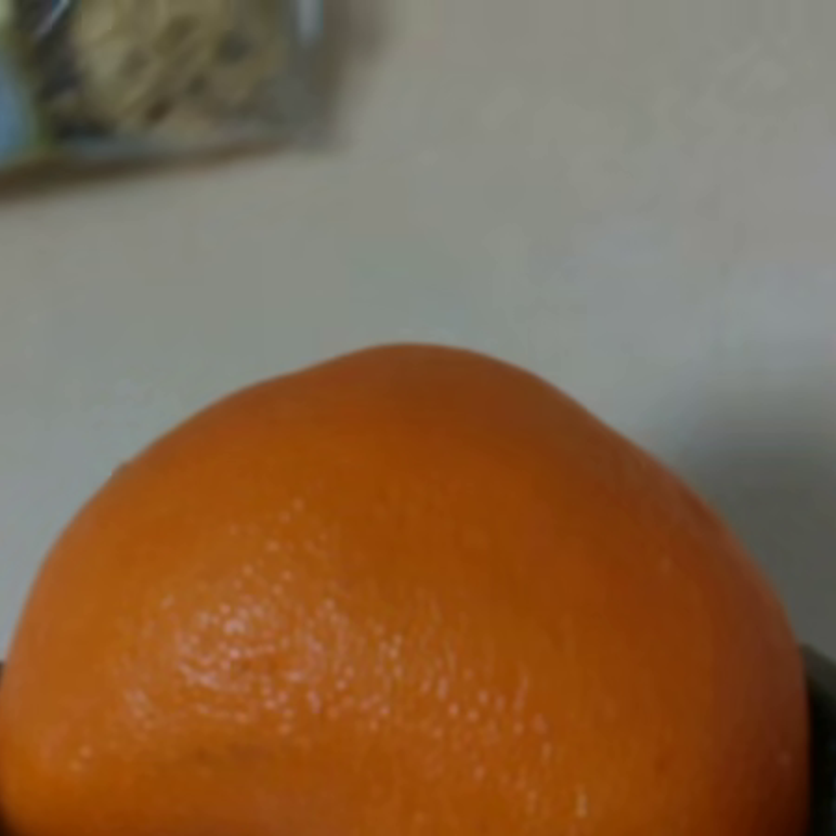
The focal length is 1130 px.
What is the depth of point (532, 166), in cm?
22.4
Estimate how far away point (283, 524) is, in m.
0.082
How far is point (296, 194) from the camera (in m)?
0.227
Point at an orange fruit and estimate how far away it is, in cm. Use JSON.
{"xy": [392, 627], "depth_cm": 7.9}
